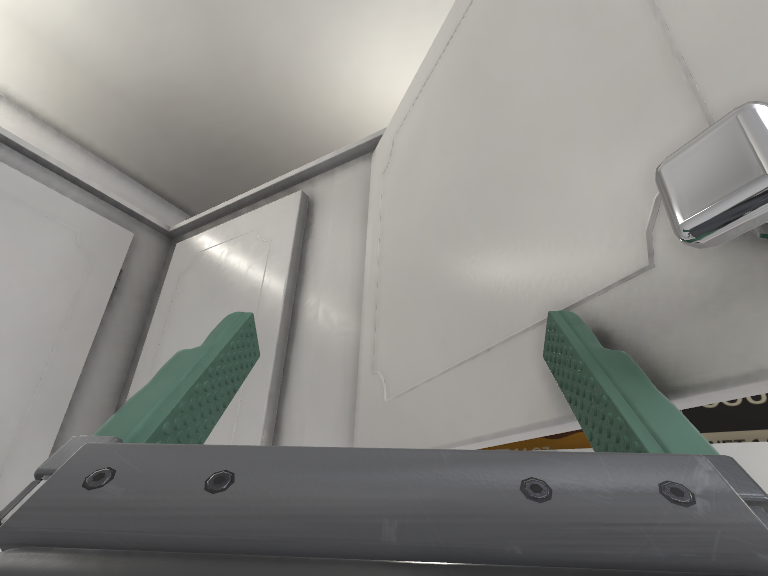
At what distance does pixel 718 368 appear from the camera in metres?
0.112

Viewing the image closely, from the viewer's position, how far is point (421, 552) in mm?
57

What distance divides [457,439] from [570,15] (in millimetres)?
219

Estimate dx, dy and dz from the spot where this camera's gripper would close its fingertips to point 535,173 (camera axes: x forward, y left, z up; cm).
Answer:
(4.2, -6.9, 7.4)

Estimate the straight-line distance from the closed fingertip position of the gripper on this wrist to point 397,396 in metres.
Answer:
0.147

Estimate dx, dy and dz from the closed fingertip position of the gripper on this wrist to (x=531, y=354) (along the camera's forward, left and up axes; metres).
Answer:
(0.018, -0.058, -0.011)

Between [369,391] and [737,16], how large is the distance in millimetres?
306

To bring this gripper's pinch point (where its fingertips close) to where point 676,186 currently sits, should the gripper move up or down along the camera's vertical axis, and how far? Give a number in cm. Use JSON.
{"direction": "up", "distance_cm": 4.3}

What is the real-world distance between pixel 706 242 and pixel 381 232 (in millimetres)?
332

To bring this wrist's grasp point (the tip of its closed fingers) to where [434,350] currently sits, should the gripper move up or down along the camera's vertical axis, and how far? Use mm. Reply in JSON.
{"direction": "down", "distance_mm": 21}

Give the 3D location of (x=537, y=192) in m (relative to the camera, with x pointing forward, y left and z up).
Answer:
(0.200, -0.073, 0.046)

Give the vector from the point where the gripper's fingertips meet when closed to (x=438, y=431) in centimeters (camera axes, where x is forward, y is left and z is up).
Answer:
(7.4, -2.6, -6.3)

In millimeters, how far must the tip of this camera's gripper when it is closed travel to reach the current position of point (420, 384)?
116

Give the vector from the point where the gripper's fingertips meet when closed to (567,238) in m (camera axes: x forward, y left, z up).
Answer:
(0.012, -0.071, 0.039)

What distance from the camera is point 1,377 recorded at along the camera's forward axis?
0.500 metres

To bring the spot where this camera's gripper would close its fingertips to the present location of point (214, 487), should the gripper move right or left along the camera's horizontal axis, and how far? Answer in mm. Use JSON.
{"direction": "left", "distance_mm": 32}

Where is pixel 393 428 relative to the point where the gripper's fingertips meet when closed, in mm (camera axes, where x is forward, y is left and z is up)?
(131, -1, -80)

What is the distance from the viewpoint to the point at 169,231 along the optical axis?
0.741m

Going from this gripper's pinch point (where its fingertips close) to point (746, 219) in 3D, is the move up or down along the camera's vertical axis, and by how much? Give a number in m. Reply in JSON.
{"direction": "up", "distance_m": 0.033}

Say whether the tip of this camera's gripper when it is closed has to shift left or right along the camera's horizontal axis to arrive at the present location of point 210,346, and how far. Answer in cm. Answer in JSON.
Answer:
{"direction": "left", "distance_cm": 6.2}
